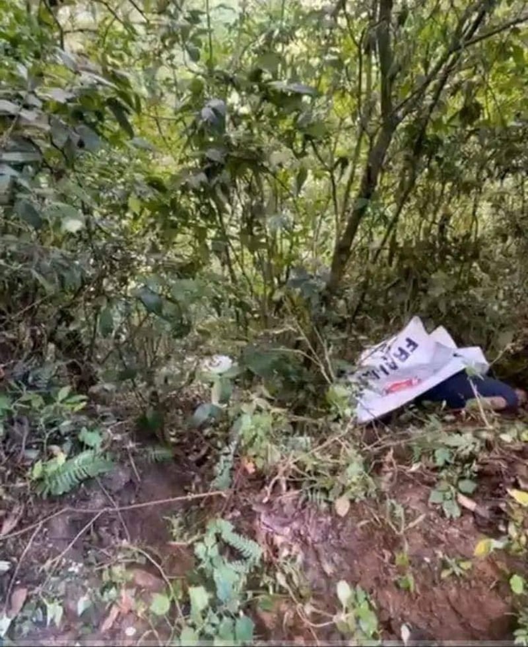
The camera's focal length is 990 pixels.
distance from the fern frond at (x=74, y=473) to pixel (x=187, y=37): 7.5ft
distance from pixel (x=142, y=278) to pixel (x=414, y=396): 5.1ft
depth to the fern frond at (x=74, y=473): 14.6ft
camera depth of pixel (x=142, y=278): 15.9ft
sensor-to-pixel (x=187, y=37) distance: 16.6ft
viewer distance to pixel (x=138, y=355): 16.6ft
